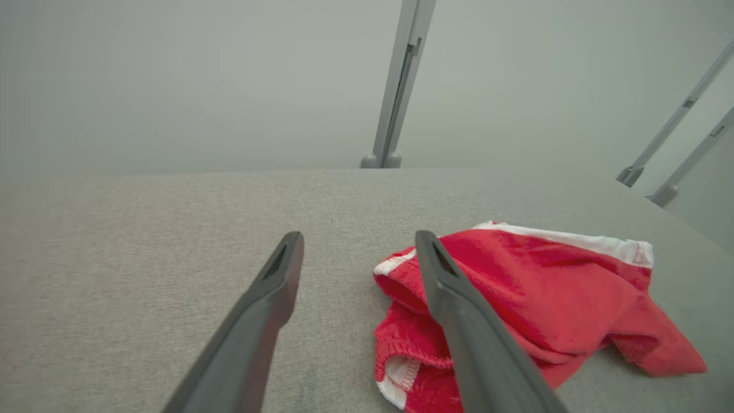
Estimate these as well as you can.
(1) How far is the garment at (533, 304) from where the picture was taken? I need it in centimeters.
Solution: 17.7
(2) What's the camera's distance to the spot at (129, 293)? I need it in centimeters.
Solution: 20.3
(3) Camera distance of the spot at (258, 390)? I need it in centimeters.
Solution: 6.4
